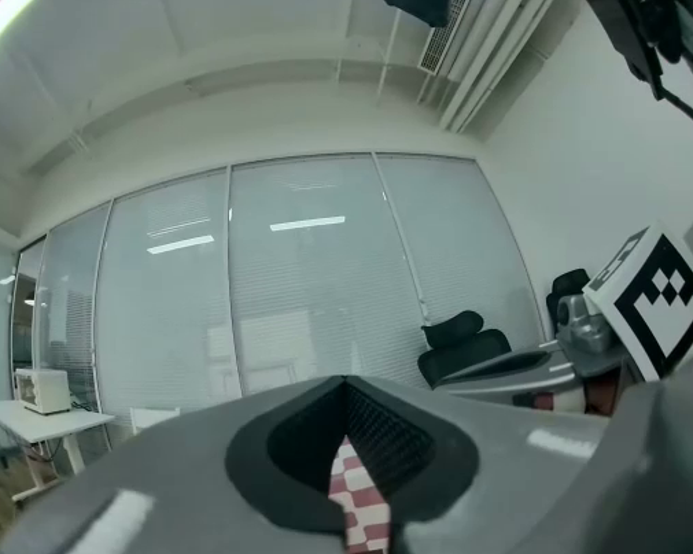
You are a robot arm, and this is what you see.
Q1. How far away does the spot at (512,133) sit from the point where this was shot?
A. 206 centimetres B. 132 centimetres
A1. B.

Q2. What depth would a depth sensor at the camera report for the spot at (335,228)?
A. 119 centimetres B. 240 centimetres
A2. A.

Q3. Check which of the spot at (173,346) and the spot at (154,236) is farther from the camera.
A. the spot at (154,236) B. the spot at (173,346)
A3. A.

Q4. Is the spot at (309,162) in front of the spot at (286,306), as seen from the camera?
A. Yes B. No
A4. B.

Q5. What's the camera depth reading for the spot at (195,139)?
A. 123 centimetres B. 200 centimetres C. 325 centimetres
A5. A.

